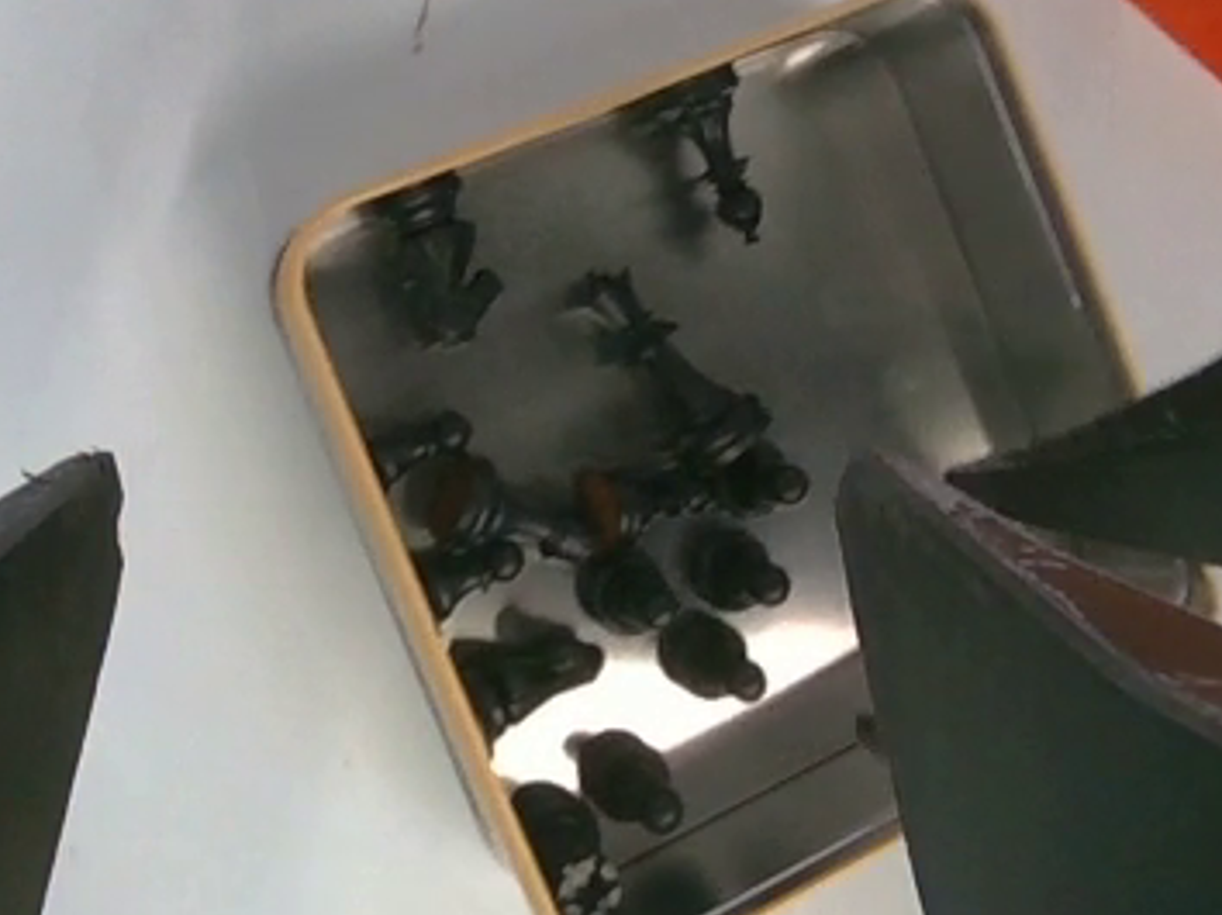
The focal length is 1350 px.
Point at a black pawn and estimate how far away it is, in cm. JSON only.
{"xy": [626, 778], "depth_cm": 32.9}
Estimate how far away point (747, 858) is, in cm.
31.9
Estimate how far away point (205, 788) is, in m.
0.323
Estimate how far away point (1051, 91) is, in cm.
38.8
